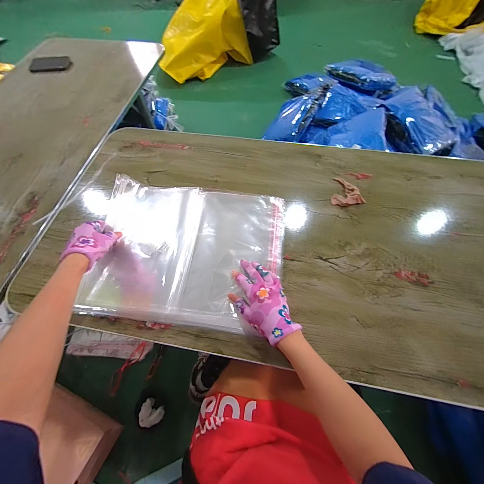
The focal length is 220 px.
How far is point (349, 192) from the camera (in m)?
0.541
